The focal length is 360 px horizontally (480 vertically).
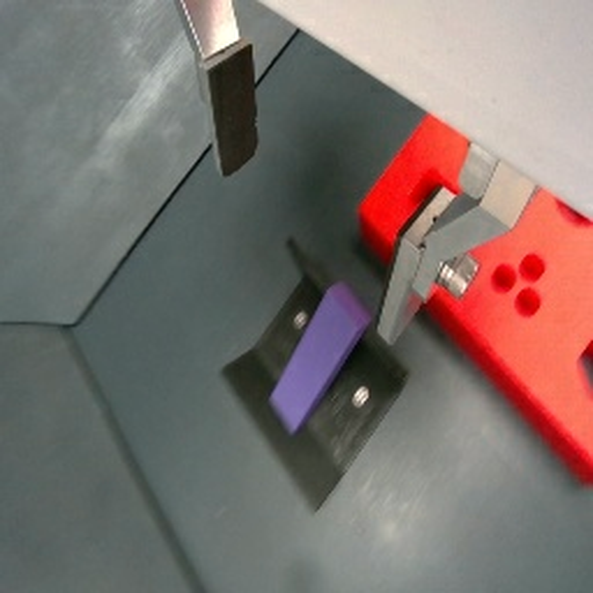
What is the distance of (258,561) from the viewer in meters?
0.316

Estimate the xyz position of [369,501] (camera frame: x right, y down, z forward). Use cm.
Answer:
(6.7, 13.0, 30.3)

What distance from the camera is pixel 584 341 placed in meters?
0.243

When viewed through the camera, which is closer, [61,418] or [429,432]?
[429,432]

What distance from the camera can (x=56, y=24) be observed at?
349mm

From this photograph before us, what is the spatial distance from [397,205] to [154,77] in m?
0.274

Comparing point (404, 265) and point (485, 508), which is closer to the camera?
point (404, 265)

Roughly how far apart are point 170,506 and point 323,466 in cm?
15.6

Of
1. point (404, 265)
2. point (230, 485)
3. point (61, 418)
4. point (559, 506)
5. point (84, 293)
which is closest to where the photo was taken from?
point (404, 265)

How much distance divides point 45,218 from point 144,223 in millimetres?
100

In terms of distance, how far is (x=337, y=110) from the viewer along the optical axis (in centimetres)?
38.5

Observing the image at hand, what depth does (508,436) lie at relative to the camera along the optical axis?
28.7 cm

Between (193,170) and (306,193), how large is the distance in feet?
0.457

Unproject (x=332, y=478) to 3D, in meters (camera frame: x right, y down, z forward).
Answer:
(0.035, 0.113, 0.299)

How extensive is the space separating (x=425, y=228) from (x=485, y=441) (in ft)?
0.788

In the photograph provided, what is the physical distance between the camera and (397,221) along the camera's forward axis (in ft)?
0.963

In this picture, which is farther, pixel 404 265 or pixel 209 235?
pixel 209 235

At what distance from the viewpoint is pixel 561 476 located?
273 millimetres

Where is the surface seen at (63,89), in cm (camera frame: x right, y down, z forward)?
(-22.8, -15.7, 36.2)

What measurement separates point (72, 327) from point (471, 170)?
0.446 metres

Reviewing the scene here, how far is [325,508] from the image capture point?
311mm

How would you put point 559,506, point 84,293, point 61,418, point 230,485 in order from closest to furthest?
point 559,506 < point 230,485 < point 61,418 < point 84,293

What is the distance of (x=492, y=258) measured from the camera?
0.882ft
